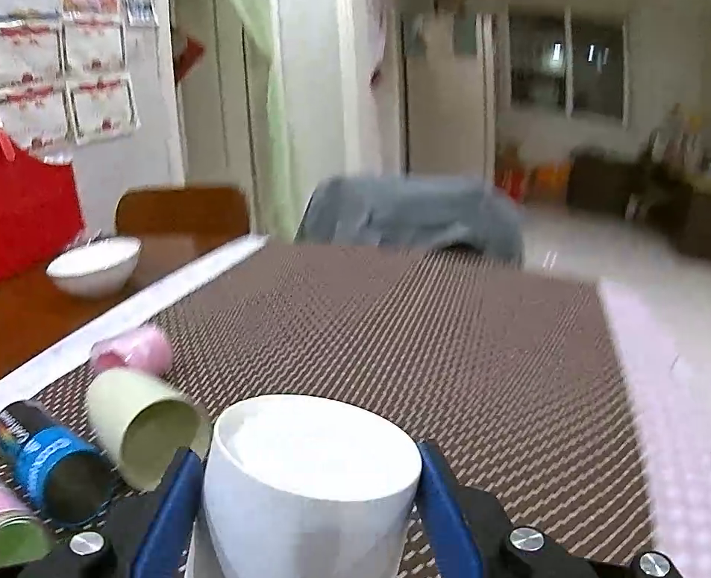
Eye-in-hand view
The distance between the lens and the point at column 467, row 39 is 3.29m.
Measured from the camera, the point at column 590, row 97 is 4.12m away.
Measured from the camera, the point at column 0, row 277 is 0.77m away.
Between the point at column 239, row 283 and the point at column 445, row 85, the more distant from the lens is the point at column 445, row 85.
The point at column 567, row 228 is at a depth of 3.67m.
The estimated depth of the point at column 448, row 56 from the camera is 3.39m.
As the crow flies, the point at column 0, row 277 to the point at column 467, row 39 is 3.63m.
